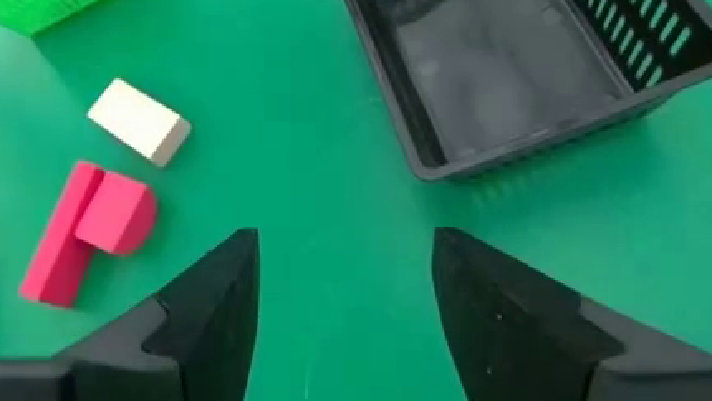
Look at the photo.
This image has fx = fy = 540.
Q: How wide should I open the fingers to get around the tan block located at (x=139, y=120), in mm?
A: 30
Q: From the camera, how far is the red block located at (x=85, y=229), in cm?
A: 27.9
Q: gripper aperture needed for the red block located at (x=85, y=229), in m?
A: 0.035
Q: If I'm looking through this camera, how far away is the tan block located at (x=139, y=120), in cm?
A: 30.4
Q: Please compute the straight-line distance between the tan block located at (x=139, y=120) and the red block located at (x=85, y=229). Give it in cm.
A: 6.7
